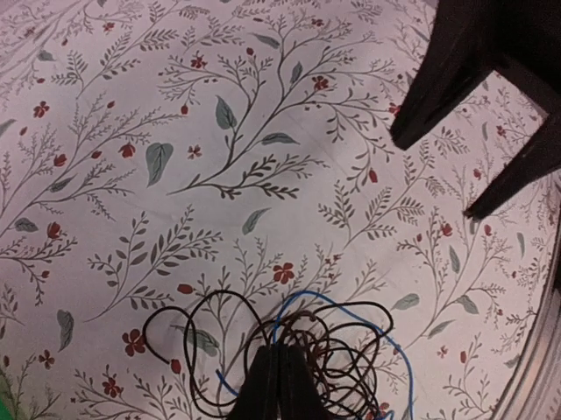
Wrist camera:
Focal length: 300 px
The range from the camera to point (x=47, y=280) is 153 mm.
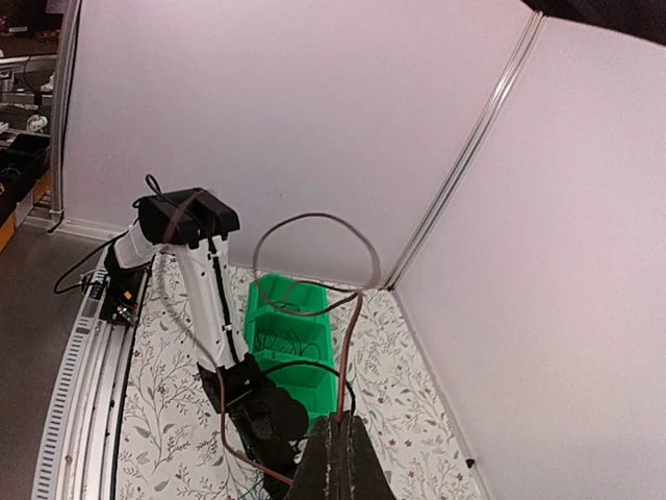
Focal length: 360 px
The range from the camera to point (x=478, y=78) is 790 mm.
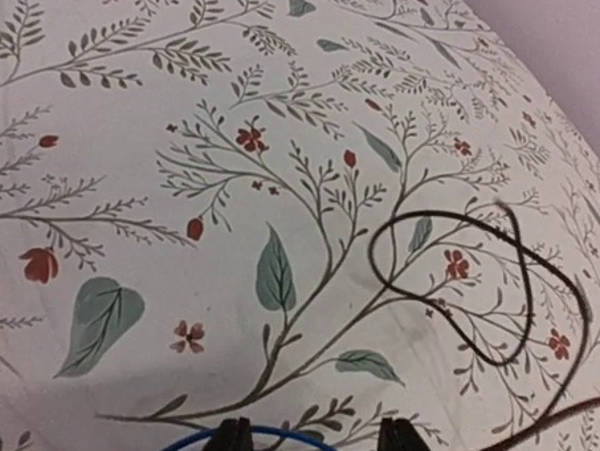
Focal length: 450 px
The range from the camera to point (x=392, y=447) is 85 mm.
